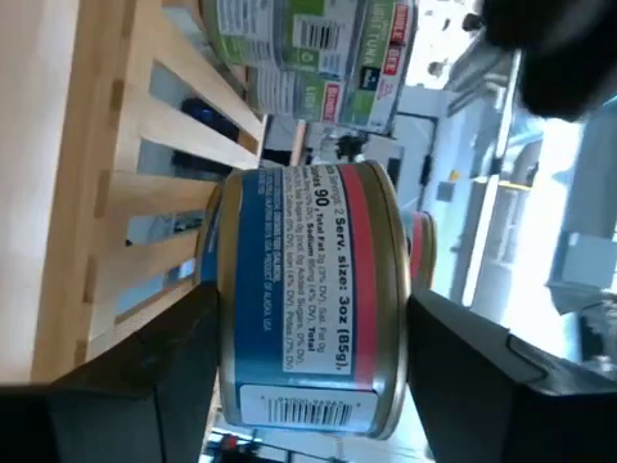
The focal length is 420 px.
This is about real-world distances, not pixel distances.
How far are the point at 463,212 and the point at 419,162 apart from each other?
58.5cm

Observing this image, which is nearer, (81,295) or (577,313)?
(81,295)

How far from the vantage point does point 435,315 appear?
0.09 m

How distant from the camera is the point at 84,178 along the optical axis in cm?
13.2

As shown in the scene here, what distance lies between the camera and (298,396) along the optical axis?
9.7 cm

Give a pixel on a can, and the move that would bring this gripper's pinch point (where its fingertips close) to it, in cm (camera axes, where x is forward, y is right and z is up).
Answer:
[306, 315], offset (-1.5, -0.1, -0.1)

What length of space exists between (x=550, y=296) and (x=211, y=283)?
321.7 cm

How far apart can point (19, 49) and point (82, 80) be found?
22.3cm

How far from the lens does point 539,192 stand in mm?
3263

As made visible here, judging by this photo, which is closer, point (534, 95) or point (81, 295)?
point (534, 95)

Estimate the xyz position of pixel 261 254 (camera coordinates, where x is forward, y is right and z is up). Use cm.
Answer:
(9.8, -1.1, -0.5)

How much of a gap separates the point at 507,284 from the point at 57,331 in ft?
13.05

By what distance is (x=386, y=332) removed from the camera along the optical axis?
0.10m

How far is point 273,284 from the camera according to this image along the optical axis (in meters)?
0.10

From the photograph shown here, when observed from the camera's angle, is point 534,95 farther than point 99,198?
No

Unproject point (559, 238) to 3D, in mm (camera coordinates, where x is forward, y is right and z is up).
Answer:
(2843, 1610, -45)

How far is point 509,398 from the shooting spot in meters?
0.07

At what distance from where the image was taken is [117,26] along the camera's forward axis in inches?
5.04
